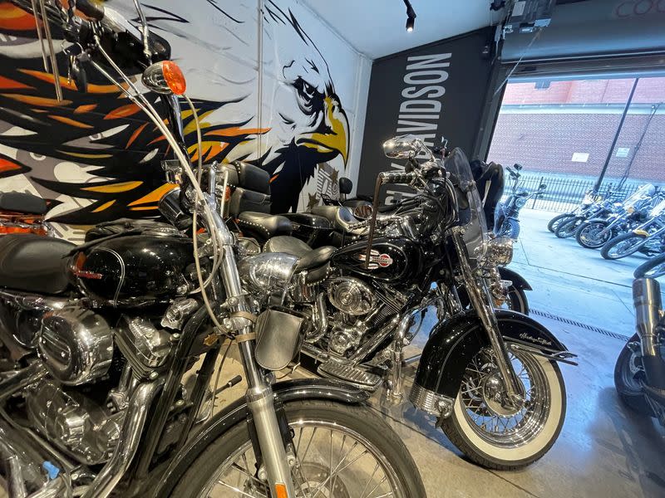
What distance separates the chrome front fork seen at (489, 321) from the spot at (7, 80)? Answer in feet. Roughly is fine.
Roughly 8 ft in a straight line.
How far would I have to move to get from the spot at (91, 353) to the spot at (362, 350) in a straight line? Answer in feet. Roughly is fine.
Straight line: 3 ft.
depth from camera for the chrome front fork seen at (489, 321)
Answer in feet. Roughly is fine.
Looks like 4 ft.
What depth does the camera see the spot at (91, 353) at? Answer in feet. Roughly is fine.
That's 3 ft.
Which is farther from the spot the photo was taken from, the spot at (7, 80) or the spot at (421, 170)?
I'd go with the spot at (7, 80).
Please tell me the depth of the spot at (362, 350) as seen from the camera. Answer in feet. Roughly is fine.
5 ft, roughly.
